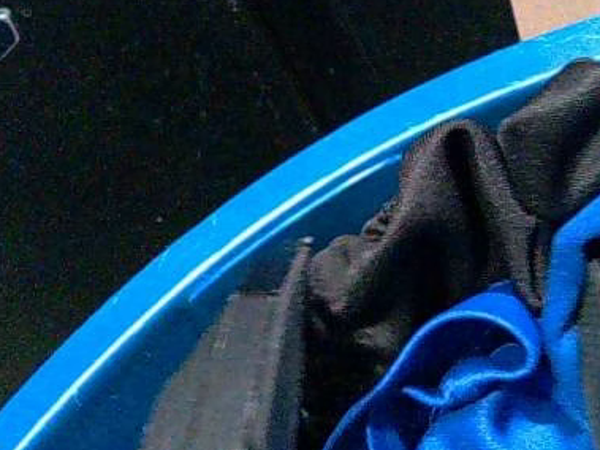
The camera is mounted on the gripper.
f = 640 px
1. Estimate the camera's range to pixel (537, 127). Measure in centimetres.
9.6 cm
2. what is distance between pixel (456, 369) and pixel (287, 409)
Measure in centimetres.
3.3 cm
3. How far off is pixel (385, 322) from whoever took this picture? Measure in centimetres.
11.2 cm
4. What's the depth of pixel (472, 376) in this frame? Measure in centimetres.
10.1 cm
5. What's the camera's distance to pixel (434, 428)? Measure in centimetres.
10.2 cm
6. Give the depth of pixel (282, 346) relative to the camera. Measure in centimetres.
8.5 cm
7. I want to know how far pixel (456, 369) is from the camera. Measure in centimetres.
10.4 cm
